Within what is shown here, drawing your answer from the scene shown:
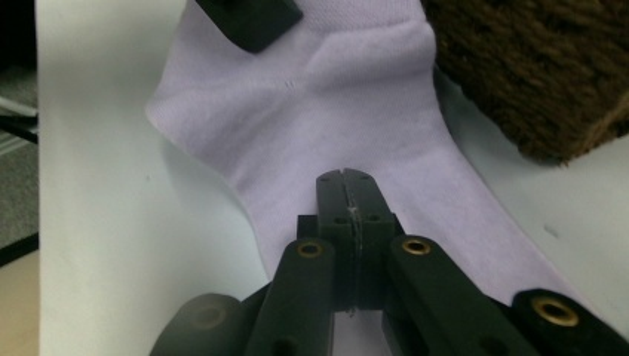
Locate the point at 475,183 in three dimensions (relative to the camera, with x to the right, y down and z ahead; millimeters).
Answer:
(49, 2, 98)

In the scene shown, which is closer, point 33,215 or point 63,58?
point 63,58

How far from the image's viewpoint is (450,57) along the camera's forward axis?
135mm

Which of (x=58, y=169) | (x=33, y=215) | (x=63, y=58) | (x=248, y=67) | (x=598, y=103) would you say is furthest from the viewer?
(x=33, y=215)

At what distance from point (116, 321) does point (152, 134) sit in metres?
0.08

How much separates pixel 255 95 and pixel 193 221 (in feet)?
0.18

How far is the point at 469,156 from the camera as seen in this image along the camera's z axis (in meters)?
0.13

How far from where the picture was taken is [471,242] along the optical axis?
9.0 cm

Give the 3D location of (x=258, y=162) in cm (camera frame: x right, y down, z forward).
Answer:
(-1.8, -0.5, 10.6)

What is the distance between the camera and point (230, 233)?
0.12 metres

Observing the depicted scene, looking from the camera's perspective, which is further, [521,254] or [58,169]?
[58,169]

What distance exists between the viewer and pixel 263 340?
45 mm

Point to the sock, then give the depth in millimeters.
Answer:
(327,111), 103 millimeters

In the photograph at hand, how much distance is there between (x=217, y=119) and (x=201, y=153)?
0.01 m

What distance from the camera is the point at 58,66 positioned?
18.3 cm

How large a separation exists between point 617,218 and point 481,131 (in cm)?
5.3

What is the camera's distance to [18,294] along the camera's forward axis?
0.734 feet

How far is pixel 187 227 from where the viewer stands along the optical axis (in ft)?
0.41
